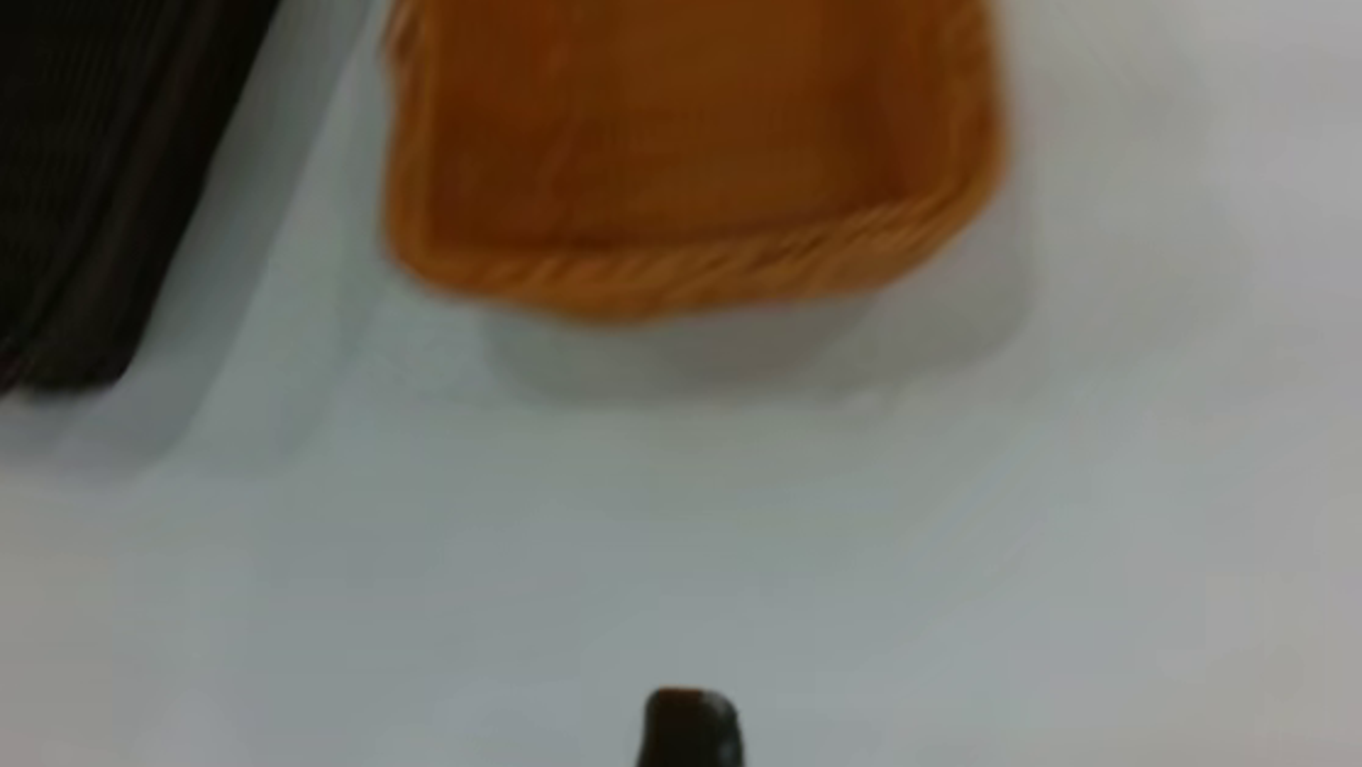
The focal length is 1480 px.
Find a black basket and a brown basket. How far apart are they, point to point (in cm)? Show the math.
Black basket: at (35, 84), depth ≈ 64.9 cm
Brown basket: at (689, 62), depth ≈ 56.1 cm
Difference across the image ≈ 27.7 cm
Depth difference = 64.9 - 56.1 = 8.8 cm
Distance = √(difference across the image² + depth difference²) = √(27.7² + 8.8²) = 29.1 cm
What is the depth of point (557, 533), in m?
0.51
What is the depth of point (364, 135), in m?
0.60
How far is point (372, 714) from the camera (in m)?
0.51
